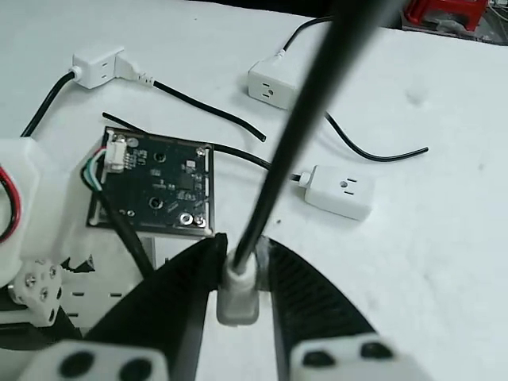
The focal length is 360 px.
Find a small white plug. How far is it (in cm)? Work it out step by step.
Position in the image: (236, 298)
Opposite edges: (218, 288), (258, 289)
Apparent span = √((258 - 218)² + (289 - 288)²) = 40 px
Physical span ≈ 1.4 cm
Distance from the camera = focal length · physical span / apparent span = 360 · 1.4 / 40 = 12.6 cm
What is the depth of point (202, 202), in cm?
16.3
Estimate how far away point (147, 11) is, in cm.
41.9
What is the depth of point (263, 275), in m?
0.122
